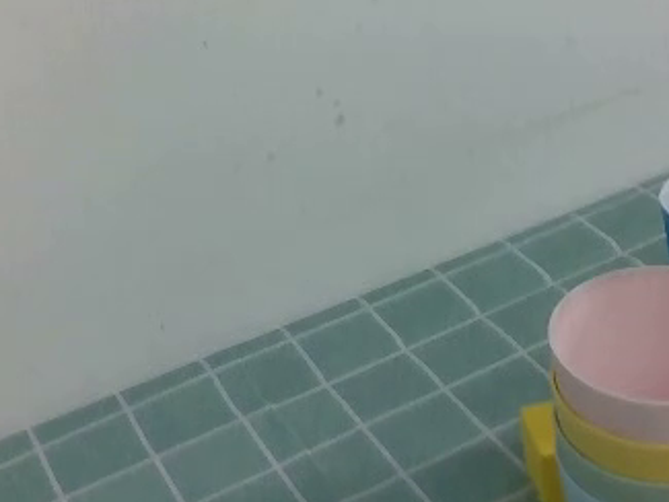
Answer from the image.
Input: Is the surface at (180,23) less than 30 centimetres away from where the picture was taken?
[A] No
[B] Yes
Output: A
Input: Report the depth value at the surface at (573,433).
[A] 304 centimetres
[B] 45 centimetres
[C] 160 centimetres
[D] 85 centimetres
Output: B
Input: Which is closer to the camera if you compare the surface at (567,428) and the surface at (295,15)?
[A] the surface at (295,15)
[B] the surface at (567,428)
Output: B
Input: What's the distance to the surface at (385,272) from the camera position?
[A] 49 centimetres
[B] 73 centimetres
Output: B
